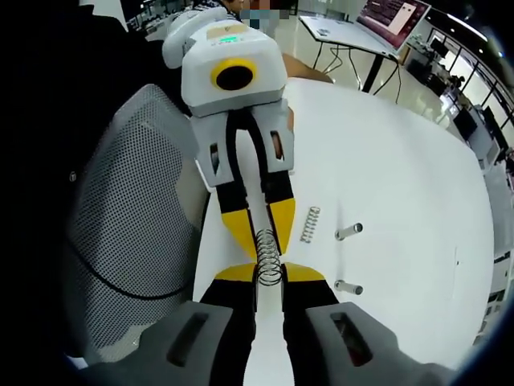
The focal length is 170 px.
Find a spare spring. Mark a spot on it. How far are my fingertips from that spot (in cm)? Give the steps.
Where the fingertips would meet: at (267, 269), depth ≈ 12.5 cm
Spare spring: at (311, 224), depth ≈ 23.3 cm
Forward = object depth - fingertip depth = 23.3 - 12.5 = 10.8 cm
Right of the fingertips ≈ 6.5 cm
Down from the fingertips ≈ -1.4 cm
Distance = sqrt(forward^2 + right^2 + down^2) = sqrt(10.8^2 + 6.5^2 + (-1.4)^2) = 12.7 cm
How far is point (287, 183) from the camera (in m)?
0.135
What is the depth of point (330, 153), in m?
0.287
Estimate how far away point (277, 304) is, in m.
0.192
